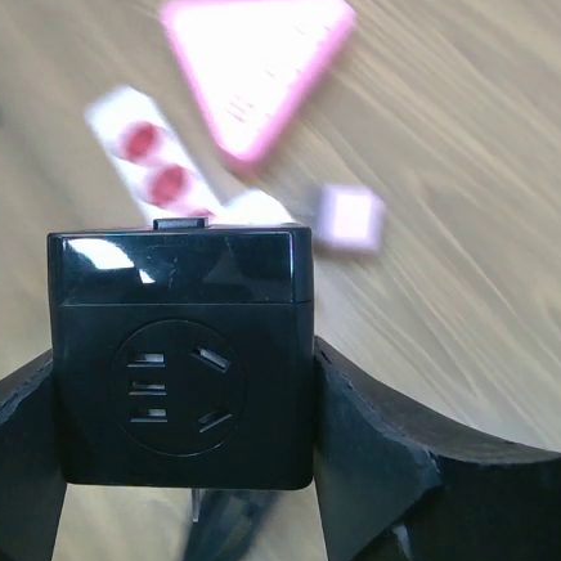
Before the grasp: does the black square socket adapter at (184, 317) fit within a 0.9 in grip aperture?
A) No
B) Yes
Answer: A
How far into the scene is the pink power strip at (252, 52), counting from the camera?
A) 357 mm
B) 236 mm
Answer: A
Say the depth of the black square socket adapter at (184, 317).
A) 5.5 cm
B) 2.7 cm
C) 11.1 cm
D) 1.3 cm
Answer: C
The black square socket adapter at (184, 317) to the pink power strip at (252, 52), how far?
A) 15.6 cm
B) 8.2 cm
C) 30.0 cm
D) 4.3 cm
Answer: C
